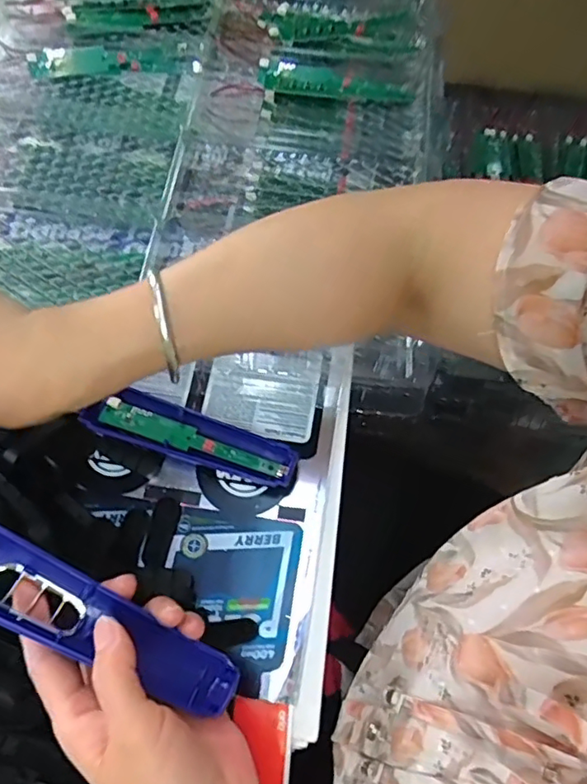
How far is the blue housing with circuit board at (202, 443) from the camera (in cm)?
40.1
